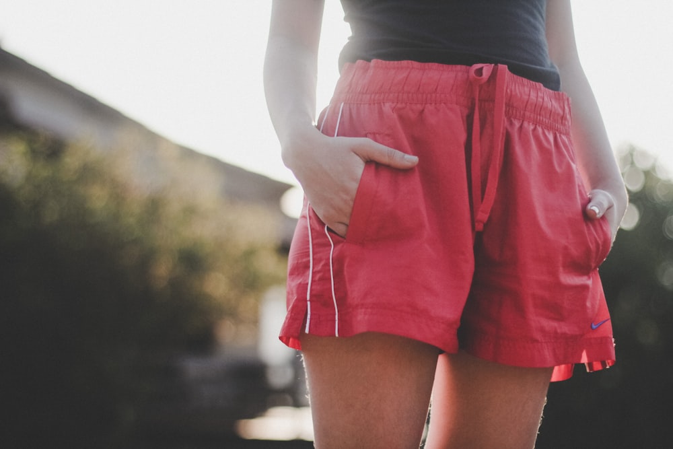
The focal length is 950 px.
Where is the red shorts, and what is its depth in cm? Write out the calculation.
Pixel: (458, 222)
Endpoints: (337, 85), (587, 367)
Apparent span = √((587 − 337)² + (367 − 85)²) = 377 px
True span ≈ 47.5 cm
Distance from the camera = focal length × true span / apparent span = 950 × 47.5 / 377 = 119.7 cm
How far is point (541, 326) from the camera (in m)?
1.184
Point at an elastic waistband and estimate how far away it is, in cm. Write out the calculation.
Pixel: (449, 90)
Endpoints: (340, 76), (569, 106)
Apparent span = √((569 − 340)² + (106 − 76)²) = 231 px
True span ≈ 29.9 cm
Distance from the camera = focal length × true span / apparent span = 950 × 29.9 / 231 = 123.0 cm
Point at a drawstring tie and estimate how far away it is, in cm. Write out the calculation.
Pixel: (497, 143)
Endpoints: (482, 229), (491, 64)
Apparent span = √((491 − 482)² + (229 − 64)²) = 165 px
True span ≈ 20.9 cm
Distance from the camera = focal length × true span / apparent span = 950 × 20.9 / 165 = 120.3 cm
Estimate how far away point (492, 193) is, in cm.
118.0
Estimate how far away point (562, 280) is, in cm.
120.0
